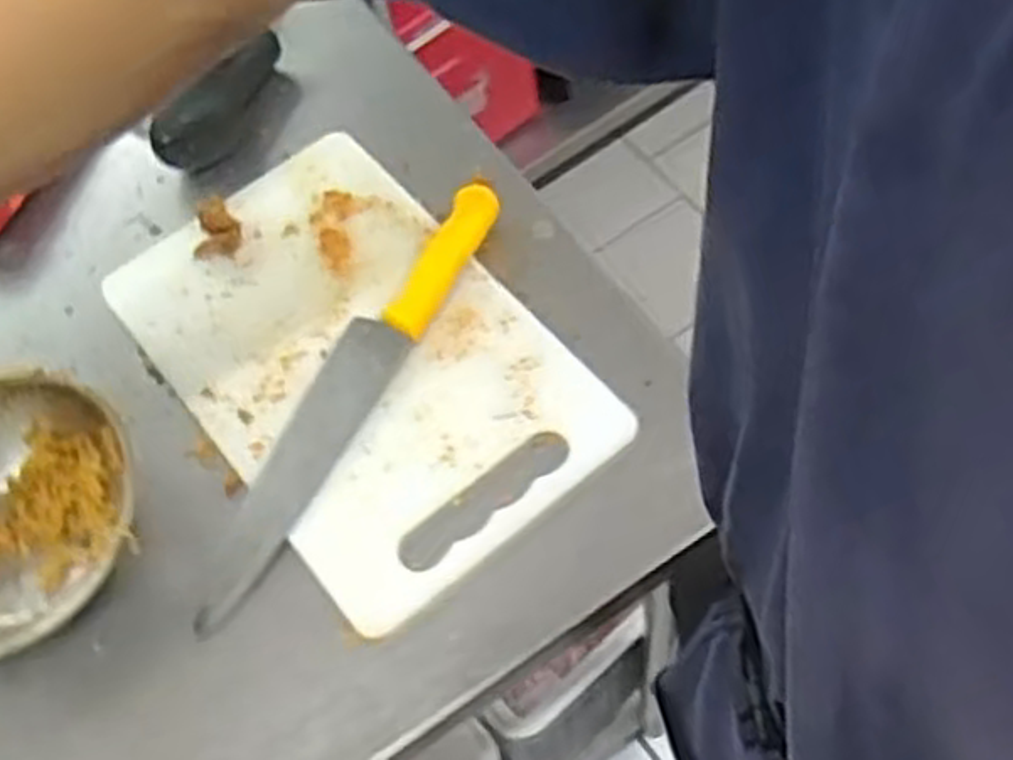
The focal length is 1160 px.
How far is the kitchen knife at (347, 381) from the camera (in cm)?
81.3
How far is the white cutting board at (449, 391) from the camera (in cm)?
83.5
